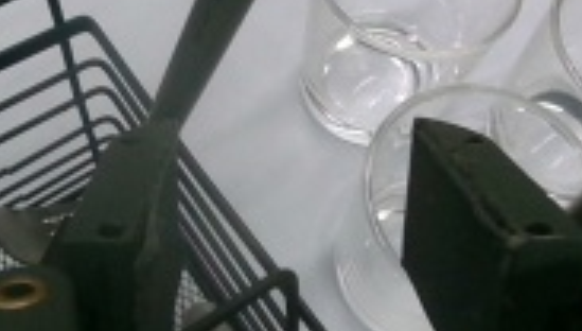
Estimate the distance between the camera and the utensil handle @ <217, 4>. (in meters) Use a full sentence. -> The z-distance from the camera to the utensil handle @ <217, 4> is 0.129 m.
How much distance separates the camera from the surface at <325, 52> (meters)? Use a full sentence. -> The depth at the surface at <325, 52> is 0.256 m.
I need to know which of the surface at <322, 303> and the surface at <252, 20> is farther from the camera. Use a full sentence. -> Of the surface at <322, 303> and the surface at <252, 20>, the one farther from the camera is the surface at <252, 20>.
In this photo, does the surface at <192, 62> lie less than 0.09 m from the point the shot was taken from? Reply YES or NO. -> NO
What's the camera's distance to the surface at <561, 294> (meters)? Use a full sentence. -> The camera is separated from the surface at <561, 294> by 0.075 m.
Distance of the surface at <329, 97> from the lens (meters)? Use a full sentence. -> The distance between the lens and the surface at <329, 97> is 0.283 m.
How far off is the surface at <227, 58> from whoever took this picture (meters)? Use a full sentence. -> The surface at <227, 58> is at a depth of 0.316 m.
